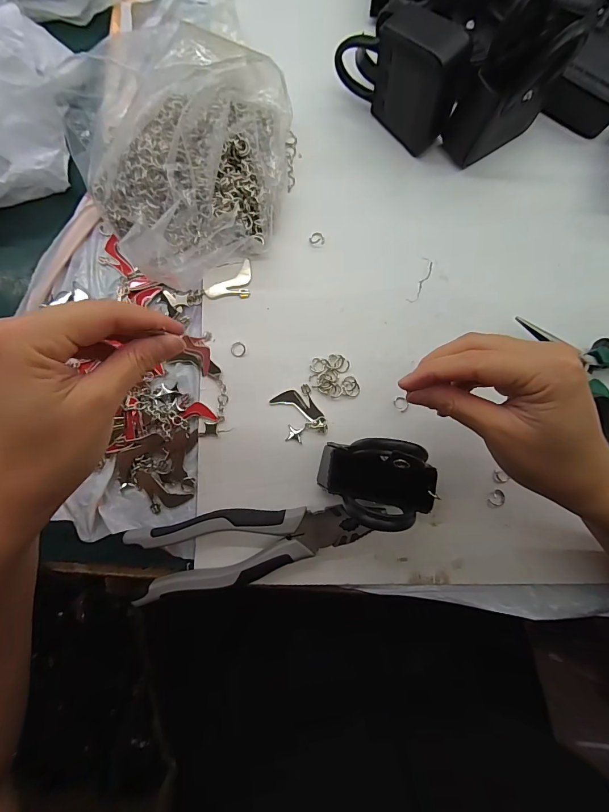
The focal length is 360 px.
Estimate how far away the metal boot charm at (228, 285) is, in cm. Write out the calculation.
Edges: (204, 295), (250, 262)
True span: about 4.8 cm
Span in pixels = sqrt((250 - 204)^2 + (295 - 262)^2) = 57 px
Depth = focal length * true span / span in pixels = 360 * 4.8 / 57 = 30.3 cm
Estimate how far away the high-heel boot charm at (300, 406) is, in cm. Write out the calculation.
Edges: (272, 397), (327, 430)
True span: about 5.2 cm
Span in pixels = sqrt((327 - 272)^2 + (430 - 397)^2) = 64 px
Depth = focal length * true span / span in pixels = 360 * 5.2 / 64 = 29.2 cm
